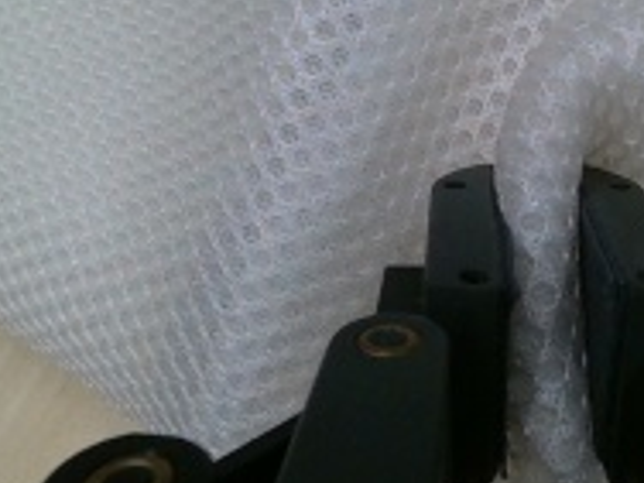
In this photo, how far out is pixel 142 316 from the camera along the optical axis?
138 millimetres

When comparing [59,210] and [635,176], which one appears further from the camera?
[59,210]

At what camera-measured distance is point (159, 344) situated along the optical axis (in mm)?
137

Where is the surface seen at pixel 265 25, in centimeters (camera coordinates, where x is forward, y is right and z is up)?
(12.0, -0.8, 3.4)

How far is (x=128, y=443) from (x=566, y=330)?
52 millimetres

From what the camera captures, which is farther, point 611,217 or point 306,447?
point 611,217

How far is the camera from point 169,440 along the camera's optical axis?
68mm

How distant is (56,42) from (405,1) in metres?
0.079

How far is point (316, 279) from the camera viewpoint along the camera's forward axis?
120 millimetres

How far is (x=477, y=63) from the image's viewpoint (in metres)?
0.111

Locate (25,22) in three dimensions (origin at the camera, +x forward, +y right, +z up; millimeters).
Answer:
(161, -57, 43)

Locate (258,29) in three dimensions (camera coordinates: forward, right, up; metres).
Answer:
(0.127, -0.010, 0.035)

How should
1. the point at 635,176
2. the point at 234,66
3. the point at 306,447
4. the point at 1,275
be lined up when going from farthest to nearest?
the point at 1,275 > the point at 234,66 > the point at 635,176 > the point at 306,447

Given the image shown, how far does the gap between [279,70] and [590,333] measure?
61 mm

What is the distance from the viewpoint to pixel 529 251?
0.092m

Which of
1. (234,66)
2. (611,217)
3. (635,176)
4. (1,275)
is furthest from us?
(1,275)

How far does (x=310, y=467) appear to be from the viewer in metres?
0.060

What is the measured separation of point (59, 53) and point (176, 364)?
0.066m

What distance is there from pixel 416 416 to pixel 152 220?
3.27 inches

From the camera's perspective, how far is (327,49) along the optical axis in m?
0.111

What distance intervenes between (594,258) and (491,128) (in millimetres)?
35

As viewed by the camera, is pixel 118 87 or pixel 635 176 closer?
pixel 635 176

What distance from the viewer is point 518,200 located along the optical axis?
0.308 ft
